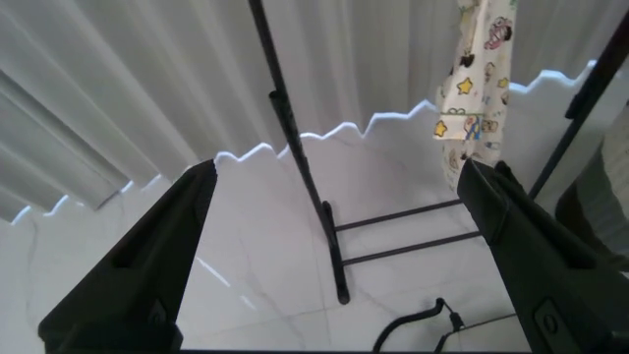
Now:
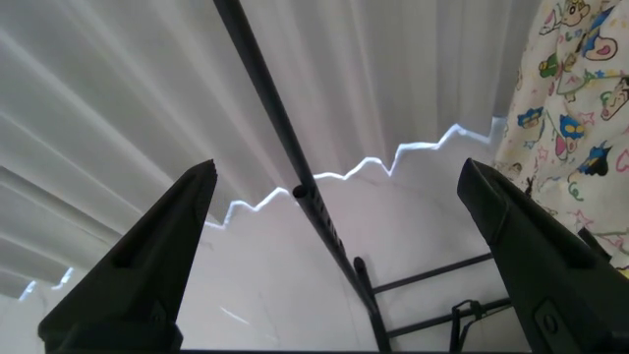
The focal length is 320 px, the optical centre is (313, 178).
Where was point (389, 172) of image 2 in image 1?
[362, 136]
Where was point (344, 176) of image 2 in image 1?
[322, 136]
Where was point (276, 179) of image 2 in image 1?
[262, 135]
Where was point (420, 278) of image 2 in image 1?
[377, 222]
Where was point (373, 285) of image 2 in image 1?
[336, 224]
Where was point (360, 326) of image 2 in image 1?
[320, 257]
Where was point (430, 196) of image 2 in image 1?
[395, 157]
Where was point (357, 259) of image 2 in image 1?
[325, 202]
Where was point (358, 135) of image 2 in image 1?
[337, 98]
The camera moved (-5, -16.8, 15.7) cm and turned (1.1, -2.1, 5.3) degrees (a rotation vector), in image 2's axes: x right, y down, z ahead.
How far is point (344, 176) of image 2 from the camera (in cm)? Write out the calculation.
Same point in image 1: (322, 136)
Lens distortion: small
Corrected for the turn = (322, 136) rotated by (-1.1, 2.1, -5.3) degrees = (330, 141)
Shift in y = 141 − 176 = -35 px
Pixels from centre = 141 − 178 = -37 px
Depth = (focal length × move down − pixels from centre × move ahead) ÷ shift = (320 × (-16.8) − (-37) × 15.7) ÷ (-35) = (-5376 − (-580.9)) ÷ (-35) = -4795.1 ÷ (-35) = 137.0 cm
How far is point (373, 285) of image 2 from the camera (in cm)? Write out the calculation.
Same point in image 1: (336, 224)
Lens distortion: small
Corrected for the turn = (336, 224) rotated by (-1.1, 2.1, -5.3) degrees = (352, 228)
Shift in y = 228 − 285 = -57 px
Pixels from centre = 228 − 178 = 50 px
Depth = (focal length × move down − pixels from centre × move ahead) ÷ shift = (320 × (-16.8) − 50 × 15.7) ÷ (-57) = (-5376 − 785) ÷ (-57) = -6161 ÷ (-57) = 108.1 cm
